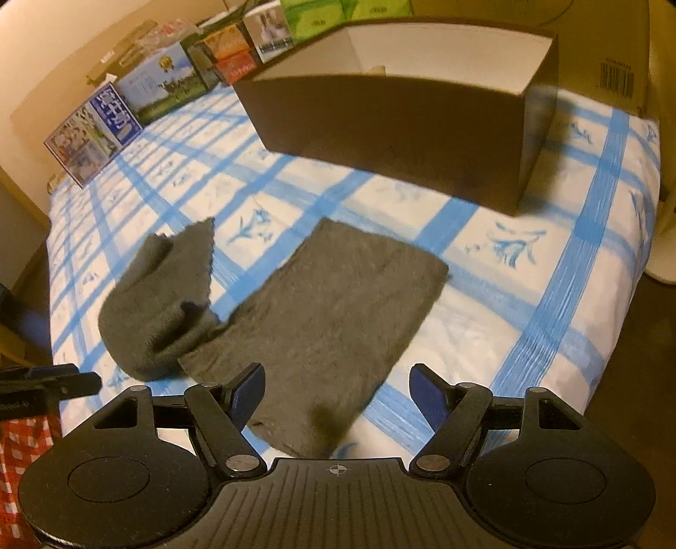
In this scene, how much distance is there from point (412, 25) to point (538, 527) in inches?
21.02

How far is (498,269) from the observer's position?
0.758 feet

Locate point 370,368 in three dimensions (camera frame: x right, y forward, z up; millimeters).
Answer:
(22, 212, -63)

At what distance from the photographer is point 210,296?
0.306m

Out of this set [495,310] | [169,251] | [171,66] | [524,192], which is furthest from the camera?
[171,66]

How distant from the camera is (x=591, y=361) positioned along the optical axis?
170 mm

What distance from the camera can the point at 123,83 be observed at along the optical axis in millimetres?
727

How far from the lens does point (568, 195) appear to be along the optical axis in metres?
0.247

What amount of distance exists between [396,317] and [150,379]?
234mm

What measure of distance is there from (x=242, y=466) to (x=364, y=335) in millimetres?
175

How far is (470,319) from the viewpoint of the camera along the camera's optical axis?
0.704ft

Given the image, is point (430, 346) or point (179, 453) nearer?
point (179, 453)

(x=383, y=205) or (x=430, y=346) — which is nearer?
(x=430, y=346)

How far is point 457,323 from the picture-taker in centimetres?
21.6

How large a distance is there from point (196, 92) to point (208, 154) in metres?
0.486

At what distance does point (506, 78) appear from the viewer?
347 millimetres

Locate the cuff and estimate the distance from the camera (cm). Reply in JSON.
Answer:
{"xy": [338, 320], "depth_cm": 23.7}

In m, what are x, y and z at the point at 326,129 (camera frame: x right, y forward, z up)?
(-0.012, 0.325, 0.155)
